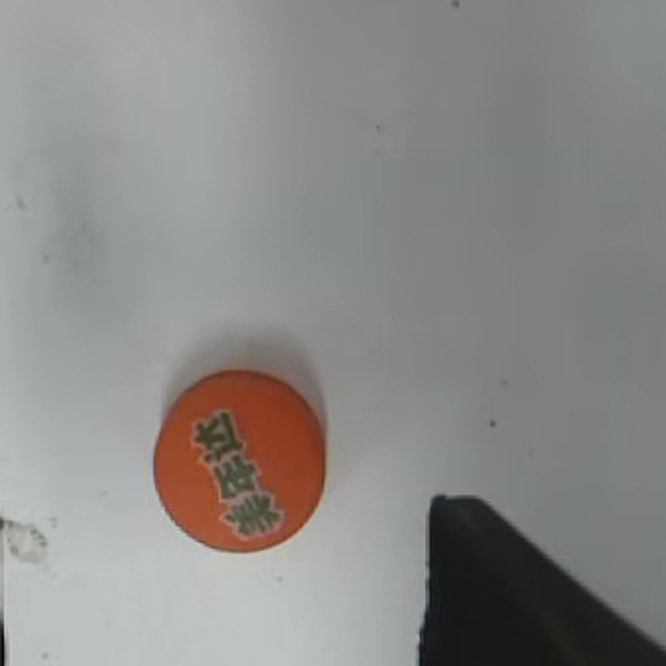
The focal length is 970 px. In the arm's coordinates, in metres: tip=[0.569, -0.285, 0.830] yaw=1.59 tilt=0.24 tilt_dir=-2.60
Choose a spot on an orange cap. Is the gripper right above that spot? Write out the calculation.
Orange cap: at (241, 456)
Spot straight below the gripper: (238, 488)
Offset right in the picture ≈ 0.000 m
Offset up in the picture ≈ 0.006 m
Picture right, in the arm's axes = (cos(yaw), sin(yaw)) = (cos(1.59), sin(1.59)) = (-0.019, 1.000)
Picture up, in the arm's axes = (-sin(yaw), cos(yaw)) = (-1.000, -0.019)
Move = offset right · picture right + offset up · picture up = 0.000 · (-0.019, 1.000) + 0.006 · (-1.000, -0.019) = (-0.006, 0.000) m
Target = tip + move = (0.569, -0.285) + (-0.006, 0.000) = (0.563, -0.285) m
Length of the move = √((-0.006)² + 0.000²) = 0.006 m
Lined up (within 0.02 m)? 0.006 < 0.02, so yes
